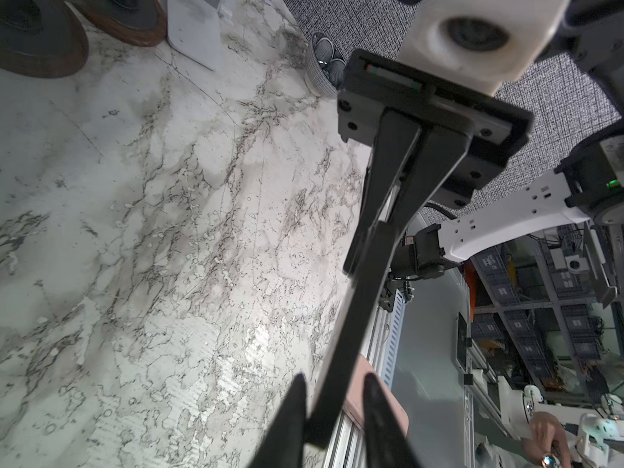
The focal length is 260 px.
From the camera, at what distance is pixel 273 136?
1.402ft

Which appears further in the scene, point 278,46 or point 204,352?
point 278,46

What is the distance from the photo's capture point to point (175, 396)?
9.79 inches

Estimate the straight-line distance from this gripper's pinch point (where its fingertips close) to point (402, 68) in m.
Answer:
0.144

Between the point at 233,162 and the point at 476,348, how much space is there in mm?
916

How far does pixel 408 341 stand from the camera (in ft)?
1.840

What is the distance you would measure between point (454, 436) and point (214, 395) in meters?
0.640

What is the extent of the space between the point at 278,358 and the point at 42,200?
264 millimetres

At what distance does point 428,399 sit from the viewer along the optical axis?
55.8 centimetres

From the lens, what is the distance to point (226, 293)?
307mm

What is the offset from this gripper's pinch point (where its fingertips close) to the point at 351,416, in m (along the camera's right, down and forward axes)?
(0.052, 0.198, 0.283)

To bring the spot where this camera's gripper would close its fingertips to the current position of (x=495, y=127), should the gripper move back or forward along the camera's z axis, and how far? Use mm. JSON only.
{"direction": "forward", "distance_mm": 36}

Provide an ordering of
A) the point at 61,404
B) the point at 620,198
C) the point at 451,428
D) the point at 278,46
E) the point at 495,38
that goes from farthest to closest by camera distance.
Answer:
the point at 451,428, the point at 278,46, the point at 620,198, the point at 61,404, the point at 495,38

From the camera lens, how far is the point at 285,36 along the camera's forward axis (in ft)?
1.717

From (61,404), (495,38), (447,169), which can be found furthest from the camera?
(61,404)

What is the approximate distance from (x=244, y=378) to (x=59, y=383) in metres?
0.150

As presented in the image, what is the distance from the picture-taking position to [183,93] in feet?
1.104

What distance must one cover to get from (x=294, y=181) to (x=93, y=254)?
0.893ft

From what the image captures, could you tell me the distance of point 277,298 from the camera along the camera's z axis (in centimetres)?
35.4

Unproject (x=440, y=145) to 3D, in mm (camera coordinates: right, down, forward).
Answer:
(64, -40, 124)

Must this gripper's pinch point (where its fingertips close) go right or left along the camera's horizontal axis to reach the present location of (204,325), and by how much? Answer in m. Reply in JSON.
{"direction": "left", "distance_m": 0.118}

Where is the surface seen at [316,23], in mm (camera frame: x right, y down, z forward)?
(15, -453, 615)

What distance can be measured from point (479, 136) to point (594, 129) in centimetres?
70.9

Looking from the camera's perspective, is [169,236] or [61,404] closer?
[61,404]

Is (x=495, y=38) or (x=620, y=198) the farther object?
(x=620, y=198)

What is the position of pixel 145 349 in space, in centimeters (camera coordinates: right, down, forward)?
(-14.6, 9.7, 24.4)

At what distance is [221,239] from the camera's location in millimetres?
321
